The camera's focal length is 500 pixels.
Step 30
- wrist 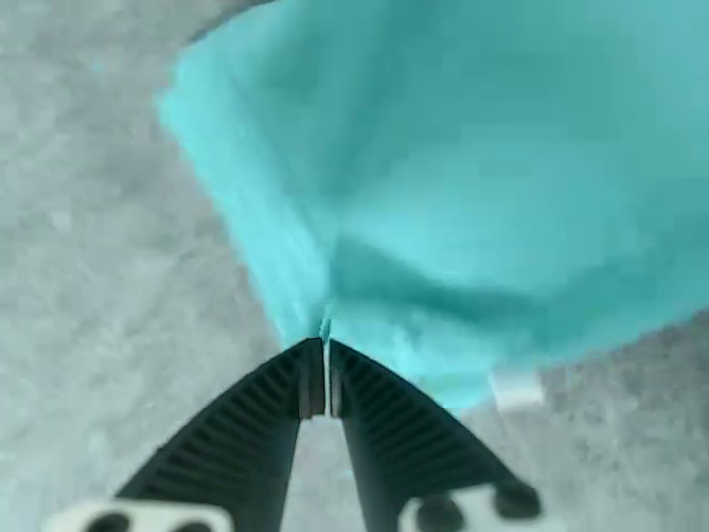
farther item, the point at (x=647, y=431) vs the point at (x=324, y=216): the point at (x=647, y=431)
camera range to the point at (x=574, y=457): 19.8 cm
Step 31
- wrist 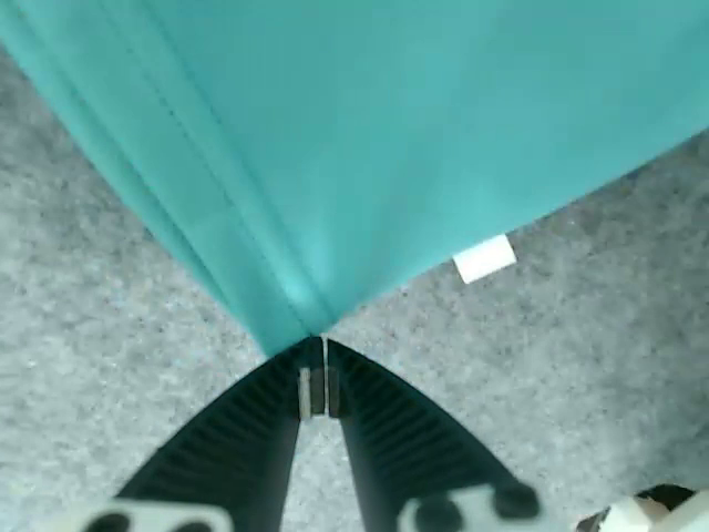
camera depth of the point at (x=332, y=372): 12.1 cm
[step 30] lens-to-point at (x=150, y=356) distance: 18.0 cm
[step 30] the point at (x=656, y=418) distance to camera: 19.1 cm
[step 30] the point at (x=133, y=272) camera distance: 16.9 cm
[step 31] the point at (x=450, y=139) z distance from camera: 14.8 cm
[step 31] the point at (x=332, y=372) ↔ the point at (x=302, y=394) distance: 0.9 cm
